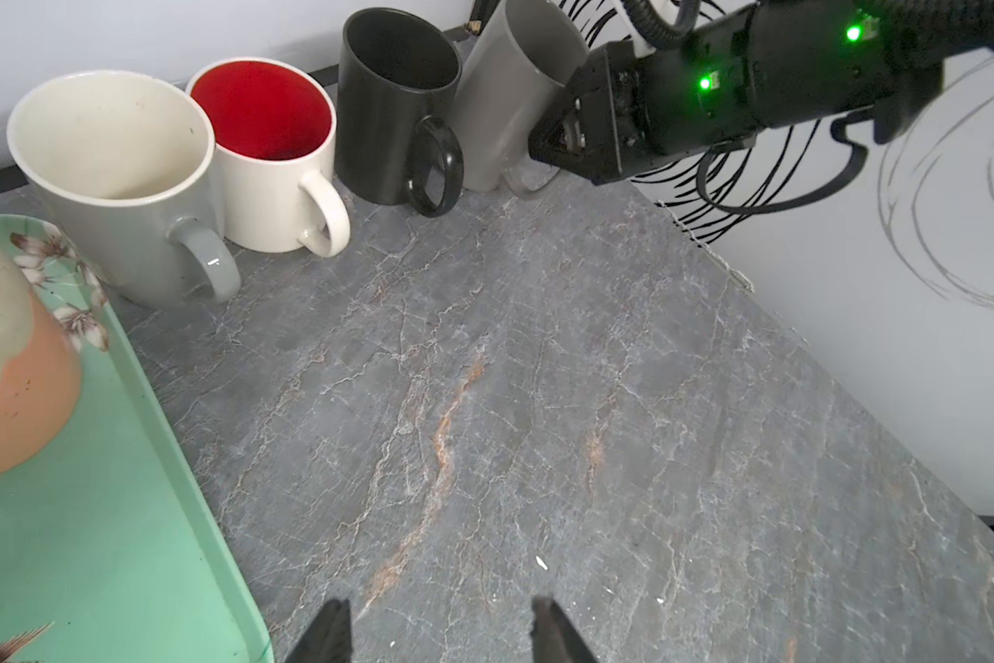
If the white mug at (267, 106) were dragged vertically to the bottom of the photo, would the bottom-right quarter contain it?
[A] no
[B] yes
A

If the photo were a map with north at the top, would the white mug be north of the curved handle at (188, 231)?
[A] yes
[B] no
A

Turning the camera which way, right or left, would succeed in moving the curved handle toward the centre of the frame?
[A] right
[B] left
B

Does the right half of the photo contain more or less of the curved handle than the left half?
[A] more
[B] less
B

